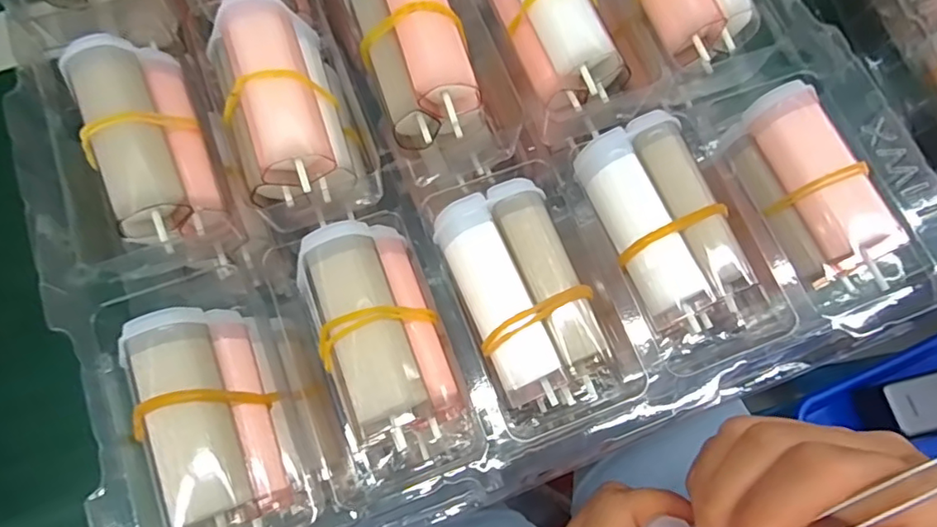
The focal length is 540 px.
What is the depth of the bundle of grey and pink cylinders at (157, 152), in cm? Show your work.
Edges: (98, 33), (168, 246)
Real span ~ 7.5 cm
Apparent span = sqrt((168 - 98)**2 + (246 - 33)**2) = 224 px
Depth = focal length * real span / apparent span = 540 * 7.5 / 224 = 18.1 cm
